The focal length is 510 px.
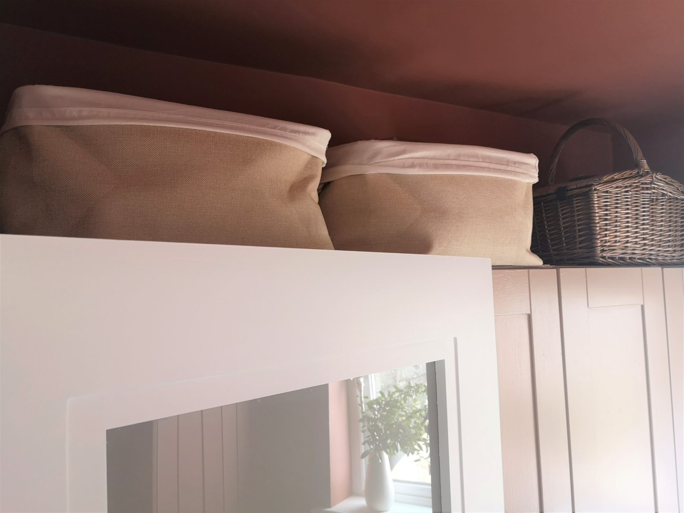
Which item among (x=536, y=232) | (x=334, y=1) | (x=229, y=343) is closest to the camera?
(x=229, y=343)

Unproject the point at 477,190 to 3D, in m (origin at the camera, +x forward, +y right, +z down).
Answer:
(0.79, 0.21, -0.10)

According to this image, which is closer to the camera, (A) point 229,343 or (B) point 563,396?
(A) point 229,343

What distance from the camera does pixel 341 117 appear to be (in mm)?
1024

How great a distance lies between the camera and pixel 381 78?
1006 millimetres

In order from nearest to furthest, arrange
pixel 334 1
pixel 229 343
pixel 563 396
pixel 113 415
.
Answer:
pixel 113 415 < pixel 229 343 < pixel 334 1 < pixel 563 396

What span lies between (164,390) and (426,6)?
25.4 inches

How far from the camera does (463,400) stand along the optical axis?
657 mm

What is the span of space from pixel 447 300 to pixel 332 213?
0.74 ft

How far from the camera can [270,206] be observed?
0.59 m

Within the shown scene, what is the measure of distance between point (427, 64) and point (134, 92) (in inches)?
20.5

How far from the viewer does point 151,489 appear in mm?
372

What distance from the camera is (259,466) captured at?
45 centimetres

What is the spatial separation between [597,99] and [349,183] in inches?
31.1

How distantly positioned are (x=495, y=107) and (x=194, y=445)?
3.59 feet

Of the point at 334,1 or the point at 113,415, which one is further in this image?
the point at 334,1

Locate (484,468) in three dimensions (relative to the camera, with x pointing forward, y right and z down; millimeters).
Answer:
(679, 191, 284)

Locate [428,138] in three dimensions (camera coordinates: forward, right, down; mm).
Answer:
(1155, 197, -268)

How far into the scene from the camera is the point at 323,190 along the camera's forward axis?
2.59 feet

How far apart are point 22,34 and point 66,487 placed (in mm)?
664

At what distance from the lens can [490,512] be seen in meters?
0.68

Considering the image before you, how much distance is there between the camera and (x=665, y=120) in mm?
1377

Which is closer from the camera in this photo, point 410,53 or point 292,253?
point 292,253
